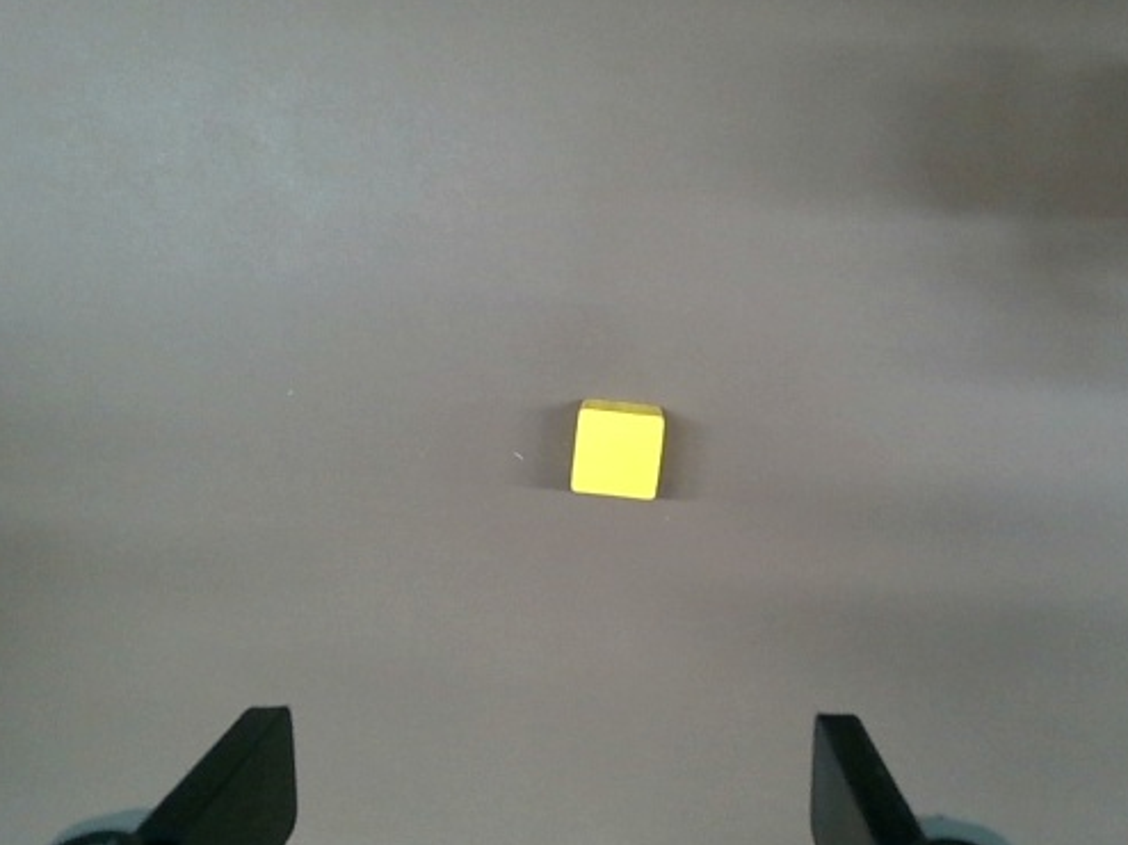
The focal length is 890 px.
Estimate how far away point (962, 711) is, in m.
0.58
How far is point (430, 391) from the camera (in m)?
0.56
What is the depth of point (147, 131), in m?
0.54
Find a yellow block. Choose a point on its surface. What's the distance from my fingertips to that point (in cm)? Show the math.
Where the fingertips would meet: pixel (561, 736), depth ≈ 16.4 cm
Yellow block: pixel (622, 435), depth ≈ 50.5 cm
Forward = object depth - fingertip depth = 50.5 - 16.4 = 34.1 cm
Right of the fingertips ≈ 1.2 cm
Down from the fingertips ≈ -4.8 cm
Total distance = √(forward² + right² + down²) = √(34.1² + 1.2² + (-4.8)²) = 34.5 cm
